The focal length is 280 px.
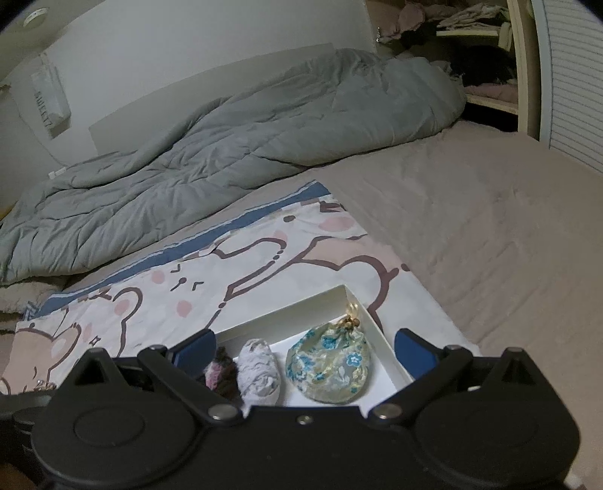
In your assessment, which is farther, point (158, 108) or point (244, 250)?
point (158, 108)

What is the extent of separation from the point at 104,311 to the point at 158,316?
0.169 metres

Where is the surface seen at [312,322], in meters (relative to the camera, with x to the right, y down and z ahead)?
(0.006, 0.076, 0.342)

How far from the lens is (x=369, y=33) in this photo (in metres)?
1.009

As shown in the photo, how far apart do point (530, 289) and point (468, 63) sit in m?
1.070

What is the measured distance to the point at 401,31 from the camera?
822 mm

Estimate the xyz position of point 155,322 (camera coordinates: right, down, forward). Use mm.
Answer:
(-261, 105, 425)

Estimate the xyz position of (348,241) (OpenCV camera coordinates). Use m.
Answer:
(0.064, -0.032, 0.440)

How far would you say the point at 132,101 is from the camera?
87.7 centimetres

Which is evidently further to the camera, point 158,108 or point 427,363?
point 158,108

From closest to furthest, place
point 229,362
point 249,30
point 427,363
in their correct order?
point 427,363
point 229,362
point 249,30

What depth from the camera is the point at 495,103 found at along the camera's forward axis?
2.220ft

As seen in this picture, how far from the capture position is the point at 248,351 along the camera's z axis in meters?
0.293

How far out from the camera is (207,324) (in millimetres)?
401

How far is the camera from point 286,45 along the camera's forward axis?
0.962 meters

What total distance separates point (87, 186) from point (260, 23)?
3.187 feet

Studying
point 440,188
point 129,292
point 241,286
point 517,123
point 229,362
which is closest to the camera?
point 229,362

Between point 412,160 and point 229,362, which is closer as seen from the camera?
point 229,362

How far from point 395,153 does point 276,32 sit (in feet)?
2.676

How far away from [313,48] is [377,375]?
129.6cm

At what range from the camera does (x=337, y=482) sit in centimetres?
3.7

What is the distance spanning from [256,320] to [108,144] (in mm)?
1172

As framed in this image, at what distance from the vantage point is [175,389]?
0.062 m
